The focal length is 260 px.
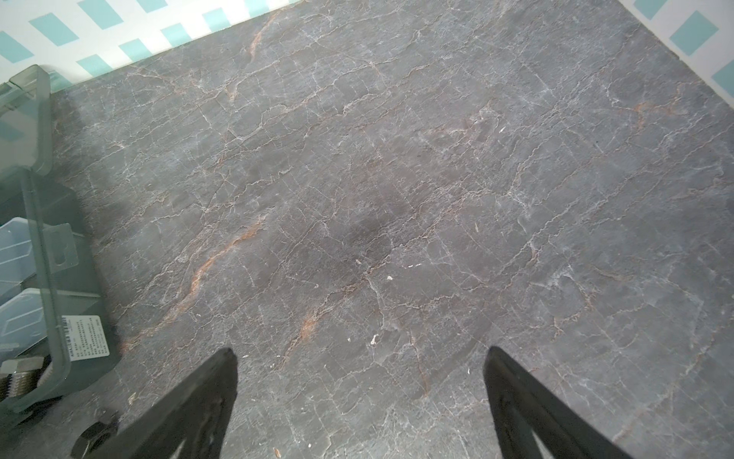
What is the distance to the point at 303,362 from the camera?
0.204 m

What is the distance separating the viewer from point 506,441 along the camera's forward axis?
0.084 m

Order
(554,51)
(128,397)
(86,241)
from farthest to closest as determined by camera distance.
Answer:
(554,51), (86,241), (128,397)

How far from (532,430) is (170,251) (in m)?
0.291

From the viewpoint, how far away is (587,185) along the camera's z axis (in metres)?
0.226

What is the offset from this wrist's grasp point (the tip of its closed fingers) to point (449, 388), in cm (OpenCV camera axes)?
(6.6, 6.5, 9.4)

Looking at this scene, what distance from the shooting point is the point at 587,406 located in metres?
0.177

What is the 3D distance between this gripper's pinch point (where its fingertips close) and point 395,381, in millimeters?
121

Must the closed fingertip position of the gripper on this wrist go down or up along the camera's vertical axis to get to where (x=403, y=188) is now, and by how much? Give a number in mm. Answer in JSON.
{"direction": "up", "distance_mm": 78}

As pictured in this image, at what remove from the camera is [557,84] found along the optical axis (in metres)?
0.262

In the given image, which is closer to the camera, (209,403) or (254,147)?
(209,403)

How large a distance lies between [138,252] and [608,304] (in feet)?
1.347

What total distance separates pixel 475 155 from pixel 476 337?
6.00 inches

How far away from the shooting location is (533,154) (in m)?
0.240

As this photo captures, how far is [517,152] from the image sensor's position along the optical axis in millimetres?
243

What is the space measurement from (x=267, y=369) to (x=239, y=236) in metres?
0.112

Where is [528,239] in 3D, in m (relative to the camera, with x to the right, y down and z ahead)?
(0.141, 0.016, 0.216)

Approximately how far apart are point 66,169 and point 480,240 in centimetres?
45.0

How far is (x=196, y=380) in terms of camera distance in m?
0.078

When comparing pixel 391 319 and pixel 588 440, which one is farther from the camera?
pixel 391 319

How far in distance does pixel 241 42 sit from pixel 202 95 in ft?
0.280

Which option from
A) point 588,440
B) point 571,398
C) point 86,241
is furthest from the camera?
point 86,241

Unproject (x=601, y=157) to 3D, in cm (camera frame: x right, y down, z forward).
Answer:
(21.9, -5.3, 23.3)

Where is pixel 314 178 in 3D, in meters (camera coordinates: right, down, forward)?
(-0.046, -0.039, 0.256)

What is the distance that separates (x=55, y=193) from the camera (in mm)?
249

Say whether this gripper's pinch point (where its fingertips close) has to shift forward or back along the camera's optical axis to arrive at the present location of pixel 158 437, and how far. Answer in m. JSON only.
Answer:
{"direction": "back", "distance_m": 0.035}
